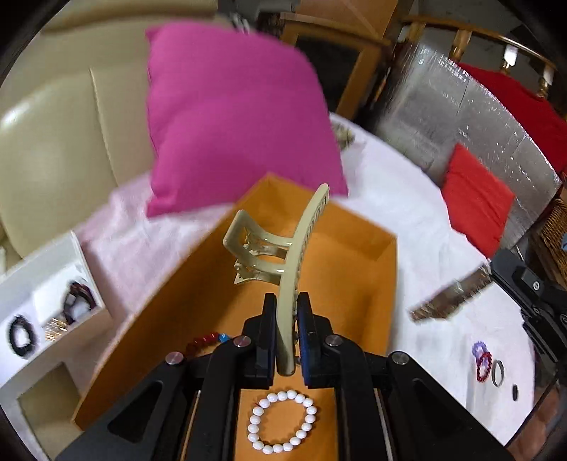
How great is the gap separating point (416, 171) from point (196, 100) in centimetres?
63.2

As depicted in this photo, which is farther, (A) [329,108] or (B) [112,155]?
(A) [329,108]

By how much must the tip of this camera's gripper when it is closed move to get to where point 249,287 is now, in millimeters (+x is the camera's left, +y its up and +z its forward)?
(36, -13, 103)

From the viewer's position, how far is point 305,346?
0.077m

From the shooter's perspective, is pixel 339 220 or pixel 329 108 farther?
pixel 329 108

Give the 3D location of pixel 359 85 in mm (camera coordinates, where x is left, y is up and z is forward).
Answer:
(-279, 575, 606)

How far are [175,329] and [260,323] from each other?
0.138m

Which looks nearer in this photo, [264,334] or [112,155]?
[264,334]

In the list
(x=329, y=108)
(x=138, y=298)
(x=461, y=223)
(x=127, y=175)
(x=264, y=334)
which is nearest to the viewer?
(x=264, y=334)

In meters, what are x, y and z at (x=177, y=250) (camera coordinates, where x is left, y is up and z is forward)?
(0.129, -0.009, 0.247)

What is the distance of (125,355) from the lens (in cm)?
12.7

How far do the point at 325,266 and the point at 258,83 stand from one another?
29.0cm

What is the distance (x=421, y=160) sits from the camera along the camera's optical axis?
808 millimetres

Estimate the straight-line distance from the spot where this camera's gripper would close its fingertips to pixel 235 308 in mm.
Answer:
101

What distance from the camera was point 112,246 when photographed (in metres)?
0.224

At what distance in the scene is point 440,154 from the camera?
0.734 metres

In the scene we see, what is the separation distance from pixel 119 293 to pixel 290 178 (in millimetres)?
295

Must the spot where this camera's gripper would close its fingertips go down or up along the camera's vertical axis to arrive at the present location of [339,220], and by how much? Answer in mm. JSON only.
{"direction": "up", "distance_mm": 67}

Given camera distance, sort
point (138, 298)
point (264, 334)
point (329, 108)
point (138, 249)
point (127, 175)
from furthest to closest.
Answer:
point (329, 108) → point (127, 175) → point (138, 249) → point (138, 298) → point (264, 334)

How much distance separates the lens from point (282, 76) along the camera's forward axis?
29.5cm

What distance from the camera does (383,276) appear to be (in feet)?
0.818

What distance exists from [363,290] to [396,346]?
0.089 meters

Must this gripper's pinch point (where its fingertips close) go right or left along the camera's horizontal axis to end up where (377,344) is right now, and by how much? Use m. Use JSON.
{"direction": "right", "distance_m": 0.086}

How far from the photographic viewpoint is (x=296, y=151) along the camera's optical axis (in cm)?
33.1

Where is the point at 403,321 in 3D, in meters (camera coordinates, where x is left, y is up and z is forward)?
(-0.166, -0.108, 0.253)

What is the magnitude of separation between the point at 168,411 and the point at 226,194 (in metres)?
0.291

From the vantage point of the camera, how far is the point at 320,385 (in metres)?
0.066
